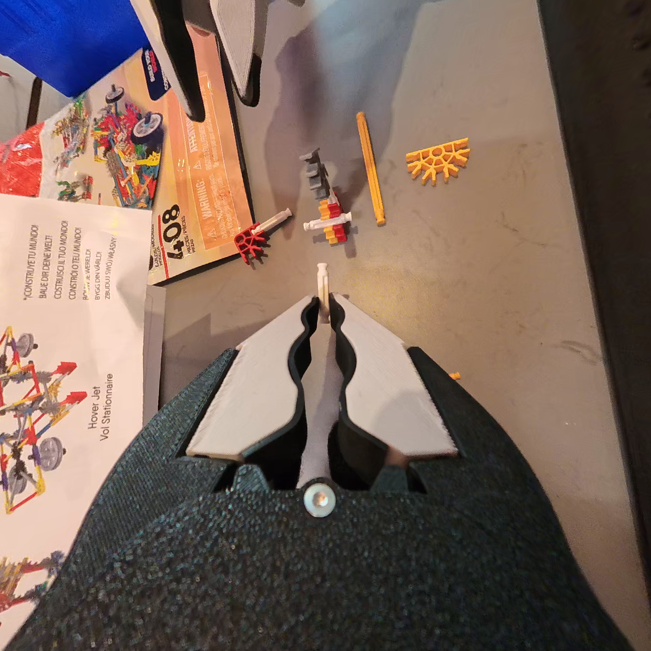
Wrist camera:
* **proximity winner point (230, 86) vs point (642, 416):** point (642, 416)
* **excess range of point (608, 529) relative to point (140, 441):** 7 centimetres
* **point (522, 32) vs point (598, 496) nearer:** point (598, 496)
